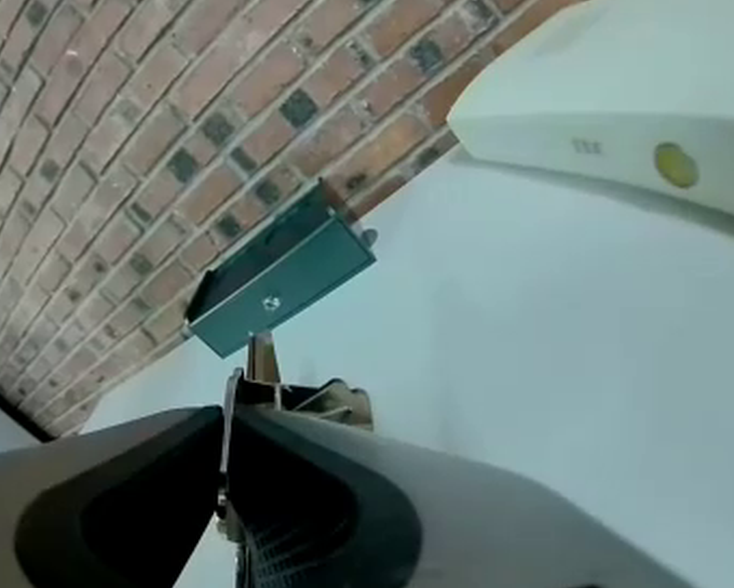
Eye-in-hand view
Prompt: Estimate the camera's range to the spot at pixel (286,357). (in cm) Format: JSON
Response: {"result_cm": 33.9}

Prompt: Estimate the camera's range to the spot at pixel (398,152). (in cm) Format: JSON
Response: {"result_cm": 44.9}

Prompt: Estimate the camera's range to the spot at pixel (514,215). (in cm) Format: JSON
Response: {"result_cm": 28.1}

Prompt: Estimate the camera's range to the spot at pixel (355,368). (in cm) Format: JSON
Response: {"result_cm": 27.4}

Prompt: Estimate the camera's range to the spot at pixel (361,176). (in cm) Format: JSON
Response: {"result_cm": 45.7}

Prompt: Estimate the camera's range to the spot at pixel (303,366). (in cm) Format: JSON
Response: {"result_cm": 31.3}

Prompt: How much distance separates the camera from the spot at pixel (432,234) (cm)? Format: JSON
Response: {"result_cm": 33.7}

